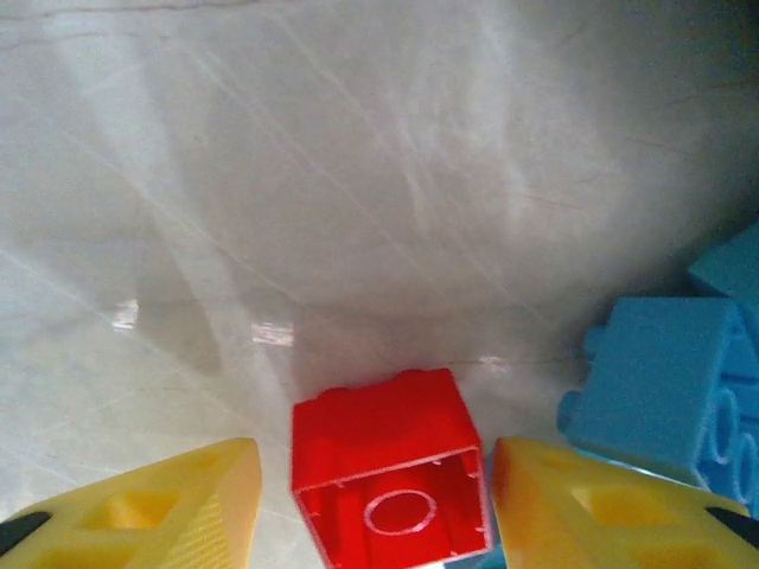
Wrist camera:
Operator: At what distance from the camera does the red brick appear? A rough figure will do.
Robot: 3 inches
